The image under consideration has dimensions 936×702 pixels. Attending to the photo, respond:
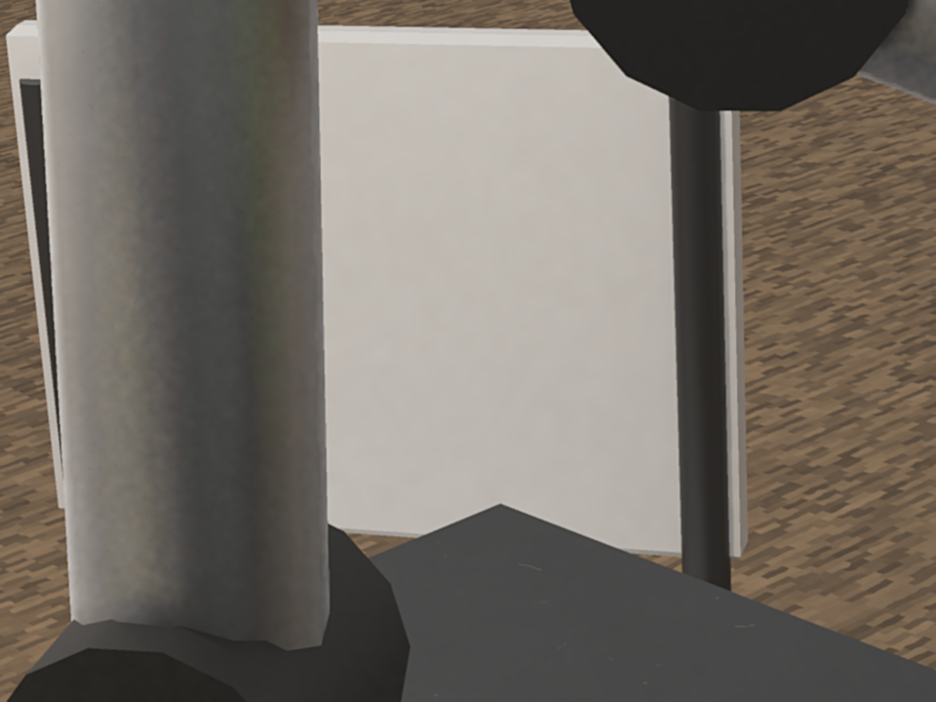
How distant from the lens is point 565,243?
1541mm

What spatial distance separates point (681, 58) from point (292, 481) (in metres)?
0.14

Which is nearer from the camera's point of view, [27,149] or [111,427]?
[111,427]

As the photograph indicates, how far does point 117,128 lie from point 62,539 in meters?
2.41

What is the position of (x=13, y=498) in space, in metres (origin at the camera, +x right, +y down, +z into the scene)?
(-0.512, 0.166, 3.143)

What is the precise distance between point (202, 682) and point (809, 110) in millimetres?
3879

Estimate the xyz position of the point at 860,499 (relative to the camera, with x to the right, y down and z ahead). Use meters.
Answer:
(0.424, 0.161, 3.017)

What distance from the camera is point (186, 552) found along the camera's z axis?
2.274ft

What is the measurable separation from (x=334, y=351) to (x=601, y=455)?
16.5cm

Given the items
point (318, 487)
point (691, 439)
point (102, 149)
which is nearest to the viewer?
point (102, 149)

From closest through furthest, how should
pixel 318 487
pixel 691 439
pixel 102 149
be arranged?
pixel 102 149 → pixel 318 487 → pixel 691 439

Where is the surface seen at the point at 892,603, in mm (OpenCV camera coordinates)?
(422, 250, 2773)

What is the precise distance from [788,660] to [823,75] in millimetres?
492

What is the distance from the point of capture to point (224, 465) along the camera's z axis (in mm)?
686

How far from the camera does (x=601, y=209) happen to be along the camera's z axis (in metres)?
1.53

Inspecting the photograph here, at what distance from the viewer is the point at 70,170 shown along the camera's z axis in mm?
670

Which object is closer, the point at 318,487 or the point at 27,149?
the point at 318,487

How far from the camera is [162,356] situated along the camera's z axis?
674mm

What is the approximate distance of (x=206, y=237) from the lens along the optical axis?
26.17 inches

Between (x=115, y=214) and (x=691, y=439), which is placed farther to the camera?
(x=691, y=439)

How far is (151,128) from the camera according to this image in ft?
2.15

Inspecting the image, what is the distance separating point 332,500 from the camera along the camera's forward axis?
163.9cm

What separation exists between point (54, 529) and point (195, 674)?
7.879 ft
